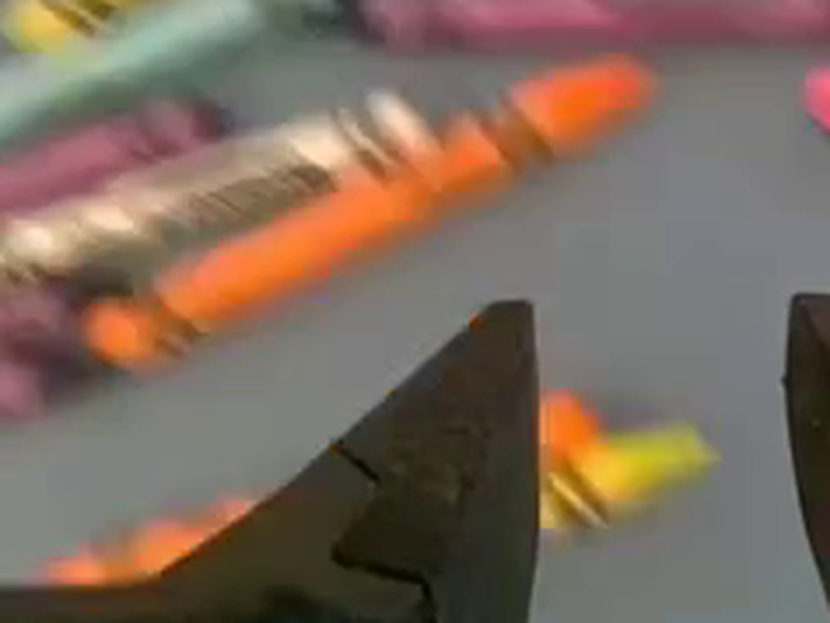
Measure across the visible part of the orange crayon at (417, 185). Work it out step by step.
Actual size ≈ 9.2 cm
Opposite edges: (97, 352), (641, 70)
Size in pixels = √((641 − 97)² + (352 − 70)²) = 613 px
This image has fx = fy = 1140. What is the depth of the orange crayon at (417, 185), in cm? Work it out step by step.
Distance from the camera = focal length × actual size ÷ size in pixels = 1140 × 9.2 ÷ 613 = 17.1 cm
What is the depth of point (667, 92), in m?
0.17
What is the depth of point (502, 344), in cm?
9.4
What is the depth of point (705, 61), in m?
0.17
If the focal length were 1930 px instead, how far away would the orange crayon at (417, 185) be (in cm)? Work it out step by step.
Distance from the camera = focal length × actual size ÷ size in pixels = 1930 × 9.2 ÷ 613 = 29.0 cm
